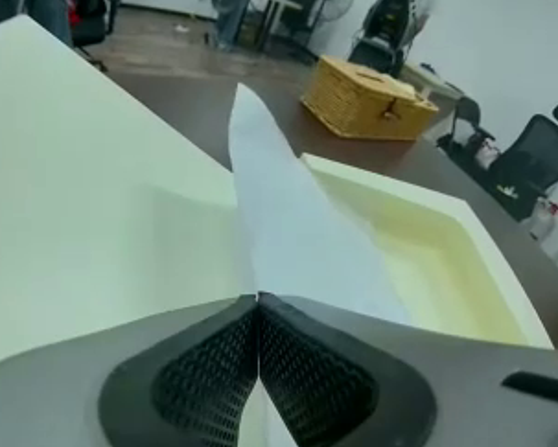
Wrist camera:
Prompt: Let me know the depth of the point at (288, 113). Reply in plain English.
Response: I'd say 0.44 meters.

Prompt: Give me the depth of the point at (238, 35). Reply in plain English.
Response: I'd estimate 3.30 meters.

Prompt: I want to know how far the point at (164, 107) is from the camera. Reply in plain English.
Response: Its depth is about 0.32 meters.

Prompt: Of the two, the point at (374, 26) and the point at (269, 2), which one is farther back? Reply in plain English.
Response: I think the point at (269, 2).

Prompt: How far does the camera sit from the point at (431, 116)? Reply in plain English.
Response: 0.57 meters or so.

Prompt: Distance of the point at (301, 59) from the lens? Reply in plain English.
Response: I'd estimate 3.61 meters.

